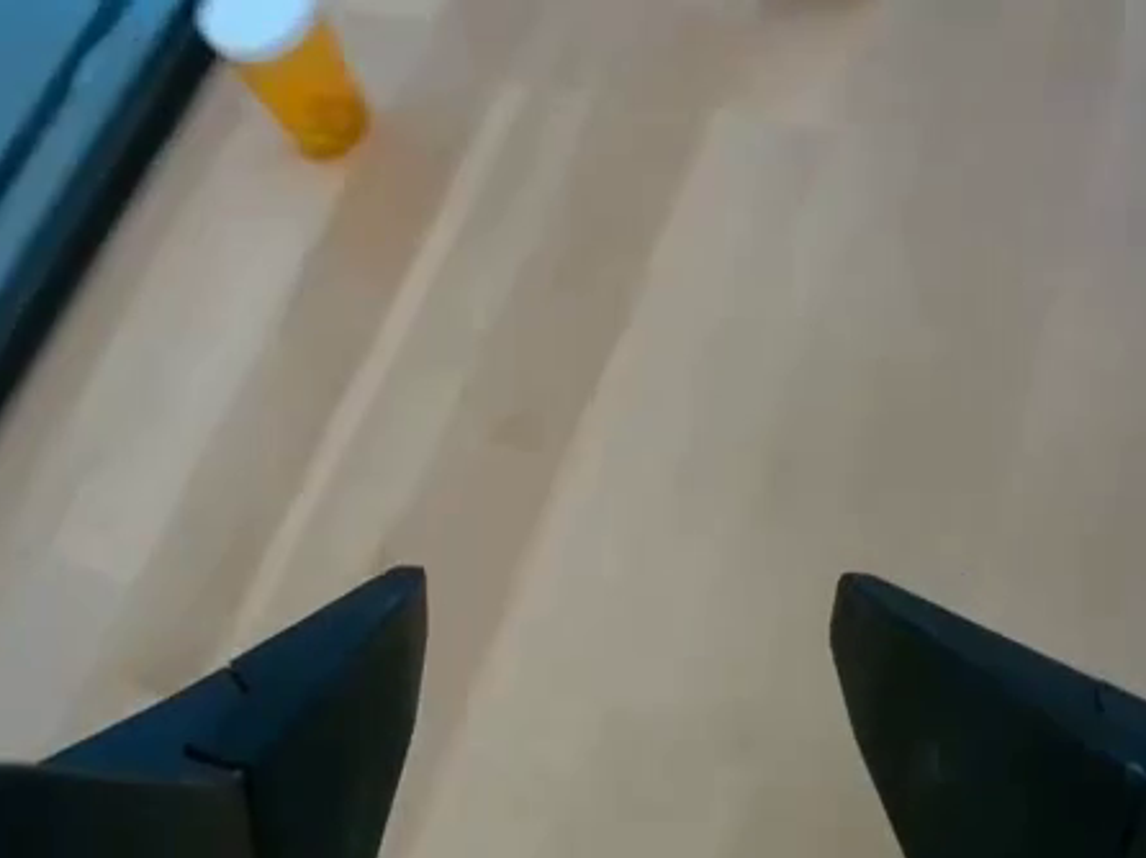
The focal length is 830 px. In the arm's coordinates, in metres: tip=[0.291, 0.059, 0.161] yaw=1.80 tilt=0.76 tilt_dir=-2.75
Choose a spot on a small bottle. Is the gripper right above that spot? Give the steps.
Small bottle: pixel (301, 98)
Going straight down, the gripper lands at: (672, 736)
Gap right in the picture ≈ -0.134 m
Gap up in the picture ≈ 0.243 m
Picture right, in the arm's axes = (cos(yaw), sin(yaw)) = (cos(1.80), sin(1.80)) = (-0.227, 0.974)
Picture up, in the arm's axes = (-sin(yaw), cos(yaw)) = (-0.974, -0.227)
Move = gap right × picture right + gap up × picture up = -0.134 × (-0.227, 0.974) + 0.243 × (-0.974, -0.227) = (-0.206, -0.186) m
Target = tip + move = (0.291, 0.059) + (-0.206, -0.186) = (0.085, -0.127) m
Length of the move = √((-0.206)² + (-0.186)²) = 0.278 m
Lined up (within 0.02 m)? 0.278 ≥ 0.02, so no
